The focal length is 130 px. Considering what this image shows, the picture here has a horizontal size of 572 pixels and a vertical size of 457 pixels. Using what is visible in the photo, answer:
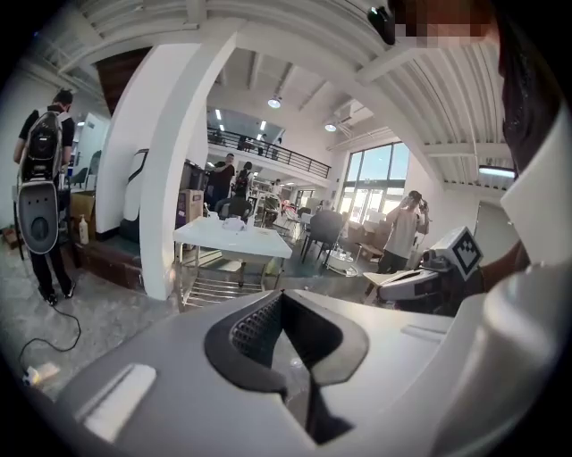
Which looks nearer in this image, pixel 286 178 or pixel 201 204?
pixel 201 204

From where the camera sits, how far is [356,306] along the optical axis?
0.061m

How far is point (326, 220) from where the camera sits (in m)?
1.675

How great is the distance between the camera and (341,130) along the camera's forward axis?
5488 millimetres

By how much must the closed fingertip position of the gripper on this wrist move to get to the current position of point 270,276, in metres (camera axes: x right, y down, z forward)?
(-0.158, 0.492, 1.302)

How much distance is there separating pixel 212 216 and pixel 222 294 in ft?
2.188

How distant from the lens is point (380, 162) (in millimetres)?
4849

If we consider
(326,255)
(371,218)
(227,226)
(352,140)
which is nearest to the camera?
(227,226)

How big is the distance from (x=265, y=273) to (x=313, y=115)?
746.9 cm

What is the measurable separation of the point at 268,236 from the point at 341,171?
276.99 inches

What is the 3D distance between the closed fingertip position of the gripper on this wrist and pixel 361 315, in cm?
6.5

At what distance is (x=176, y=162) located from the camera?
808 millimetres

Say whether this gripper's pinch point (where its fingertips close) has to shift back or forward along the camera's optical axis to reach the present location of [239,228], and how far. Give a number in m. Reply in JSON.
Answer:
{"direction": "forward", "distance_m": 0.934}

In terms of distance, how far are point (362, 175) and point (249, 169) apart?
5361 mm

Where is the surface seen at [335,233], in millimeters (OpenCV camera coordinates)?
(675, 93, 1704)

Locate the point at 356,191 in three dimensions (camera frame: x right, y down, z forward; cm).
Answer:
(347.9, -169.3, 596.3)

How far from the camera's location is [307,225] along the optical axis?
281.0 cm

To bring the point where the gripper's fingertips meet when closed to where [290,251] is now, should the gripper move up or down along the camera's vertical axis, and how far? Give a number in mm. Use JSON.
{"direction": "down", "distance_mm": 103}

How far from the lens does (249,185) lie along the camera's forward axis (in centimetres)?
324.6

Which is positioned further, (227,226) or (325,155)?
(325,155)

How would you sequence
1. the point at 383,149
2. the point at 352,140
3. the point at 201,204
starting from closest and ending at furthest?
the point at 201,204
the point at 383,149
the point at 352,140

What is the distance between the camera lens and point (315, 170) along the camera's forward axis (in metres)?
7.156

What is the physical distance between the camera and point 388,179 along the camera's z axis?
447.9 centimetres

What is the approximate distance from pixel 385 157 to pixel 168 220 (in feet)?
23.204

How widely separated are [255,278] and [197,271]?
1.906ft

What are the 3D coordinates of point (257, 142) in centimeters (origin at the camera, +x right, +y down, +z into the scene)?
(-134.9, -432.2, 620.0)

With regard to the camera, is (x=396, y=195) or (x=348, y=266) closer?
(x=348, y=266)
